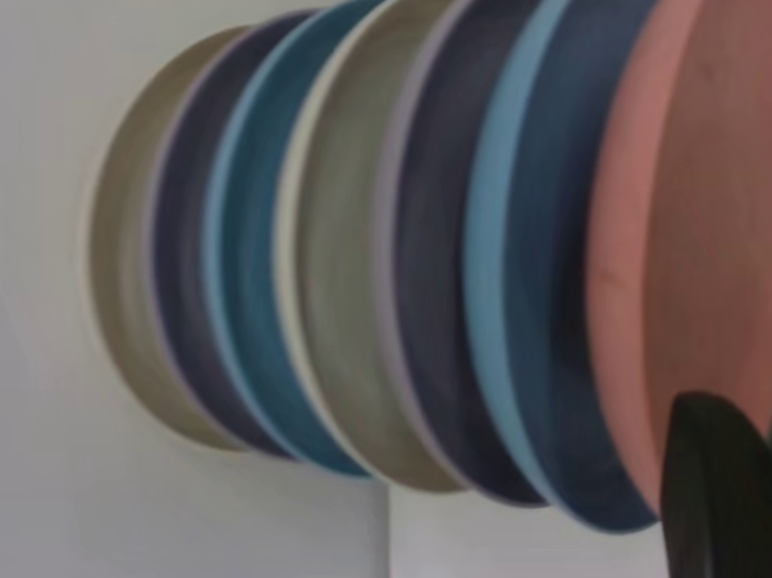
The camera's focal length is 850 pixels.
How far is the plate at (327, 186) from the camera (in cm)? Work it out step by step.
Real size ≈ 14.8 cm
Edges: (363, 463), (373, 13)
Apparent size = √((373 - 363)² + (463 - 13)²) = 450 px
Distance = focal length × real size / apparent size = 850 × 14.8 / 450 = 28.0 cm
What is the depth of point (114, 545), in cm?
37.7
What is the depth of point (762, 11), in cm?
28.2
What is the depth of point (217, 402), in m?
0.321
